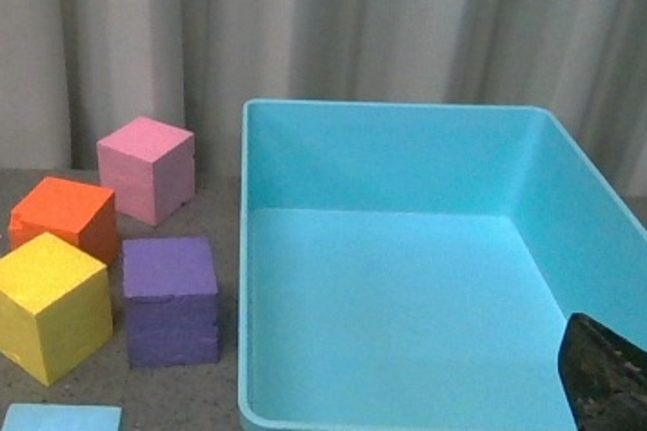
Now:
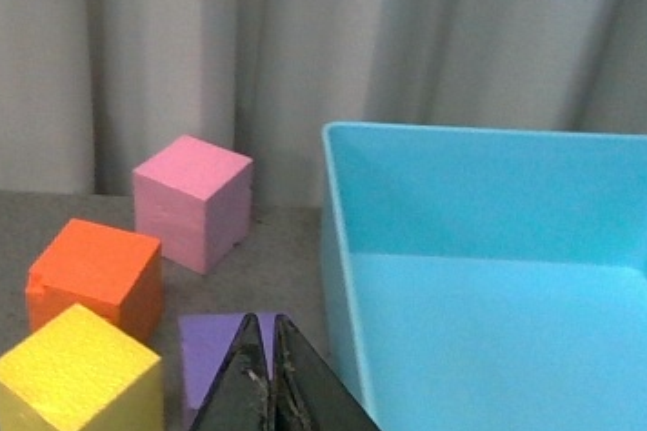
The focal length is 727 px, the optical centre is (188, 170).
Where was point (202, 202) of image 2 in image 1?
[150, 164]
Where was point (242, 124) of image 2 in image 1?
[194, 110]
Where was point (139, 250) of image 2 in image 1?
[96, 196]
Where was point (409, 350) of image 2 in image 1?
[312, 276]
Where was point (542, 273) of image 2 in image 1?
[429, 222]
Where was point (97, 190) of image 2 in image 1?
[73, 166]
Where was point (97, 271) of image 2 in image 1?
[63, 211]
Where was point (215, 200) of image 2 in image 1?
[161, 163]
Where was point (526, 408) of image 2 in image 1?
[396, 314]
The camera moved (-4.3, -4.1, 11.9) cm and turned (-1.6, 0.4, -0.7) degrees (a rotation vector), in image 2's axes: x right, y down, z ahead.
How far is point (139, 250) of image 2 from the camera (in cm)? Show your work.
Same point in image 1: (96, 196)
Lens distortion: small
Without the rotation = (96, 196) rotated by (1.6, -0.4, 0.7) degrees = (91, 175)
Disparity in y = 175 − 250 = -75 px
Pixels from centre = 175 − 170 = 5 px
Depth = (focal length × move down − pixels from centre × move ahead) / disparity = (727 × (-4.1) − 5 × 11.9) / (-75) = (-2980.7 − 59.5) / (-75) = -3040.2 / (-75) = 40.5 cm
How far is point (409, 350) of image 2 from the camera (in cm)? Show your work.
Same point in image 1: (312, 276)
Lens distortion: small
Without the rotation = (312, 276) rotated by (1.6, -0.4, 0.7) degrees = (305, 257)
Disparity in x = 305 − 409 = -104 px
Pixels from centre = 305 − 188 = 117 px
Depth = (focal length × move right − pixels from centre × move ahead) / disparity = (727 × (-4.3) − 117 × 11.9) / (-104) = (-3126.1 − 1392.3) / (-104) = -4518.4 / (-104) = 43.4 cm
